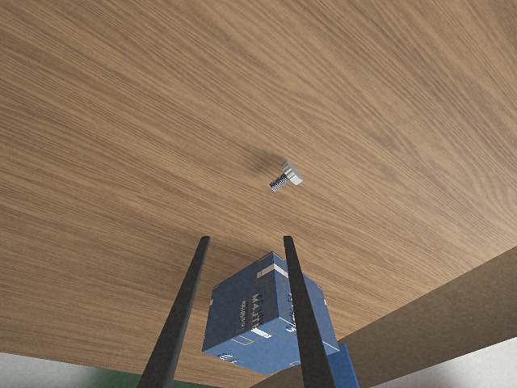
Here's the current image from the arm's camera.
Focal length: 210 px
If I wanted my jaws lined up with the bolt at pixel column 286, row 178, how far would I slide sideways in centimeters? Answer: Right: 4.0 cm.
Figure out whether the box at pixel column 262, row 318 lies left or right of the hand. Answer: Right.
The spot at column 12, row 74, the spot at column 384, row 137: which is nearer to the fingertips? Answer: The spot at column 384, row 137.
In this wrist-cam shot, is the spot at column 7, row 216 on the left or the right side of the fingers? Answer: Left.
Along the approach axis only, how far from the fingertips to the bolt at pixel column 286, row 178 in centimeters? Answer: Approx. 8.6 cm.
